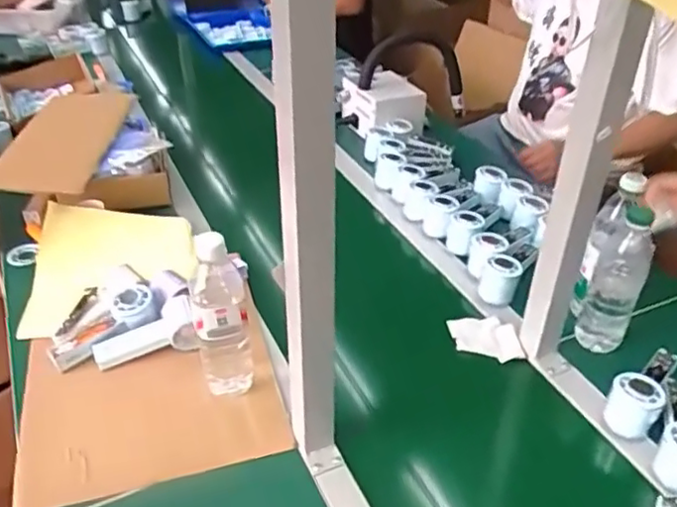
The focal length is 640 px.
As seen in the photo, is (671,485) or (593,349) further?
(593,349)

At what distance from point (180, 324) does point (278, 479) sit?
0.879ft

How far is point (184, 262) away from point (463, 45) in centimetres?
147.9

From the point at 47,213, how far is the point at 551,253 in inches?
30.72

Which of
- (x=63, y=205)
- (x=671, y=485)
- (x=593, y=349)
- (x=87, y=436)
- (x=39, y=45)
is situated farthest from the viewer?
(x=39, y=45)

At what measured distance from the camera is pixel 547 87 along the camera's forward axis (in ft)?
5.17

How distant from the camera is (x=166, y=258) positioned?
1096 mm

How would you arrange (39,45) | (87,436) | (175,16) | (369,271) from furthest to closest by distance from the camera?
(175,16) > (39,45) > (369,271) > (87,436)

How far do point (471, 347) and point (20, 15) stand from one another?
1543 mm

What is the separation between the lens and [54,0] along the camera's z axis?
1736mm

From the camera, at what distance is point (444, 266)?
106.8 cm

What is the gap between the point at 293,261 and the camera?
64.1 centimetres

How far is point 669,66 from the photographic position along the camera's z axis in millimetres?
1349

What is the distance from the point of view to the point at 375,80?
1.41 metres

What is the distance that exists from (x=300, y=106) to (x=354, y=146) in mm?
846

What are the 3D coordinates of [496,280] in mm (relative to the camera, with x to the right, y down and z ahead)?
(231, 40, 935)

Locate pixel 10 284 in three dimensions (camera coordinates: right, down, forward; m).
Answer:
(-0.537, 0.051, 1.045)

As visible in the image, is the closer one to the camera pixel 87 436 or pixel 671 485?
pixel 671 485

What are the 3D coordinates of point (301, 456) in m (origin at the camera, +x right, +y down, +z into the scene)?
(-0.042, 0.230, 0.725)

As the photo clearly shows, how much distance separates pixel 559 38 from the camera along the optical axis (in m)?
1.54

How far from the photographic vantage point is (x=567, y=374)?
840 millimetres

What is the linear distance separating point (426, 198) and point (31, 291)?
672 mm

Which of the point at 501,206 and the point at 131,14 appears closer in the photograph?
the point at 501,206
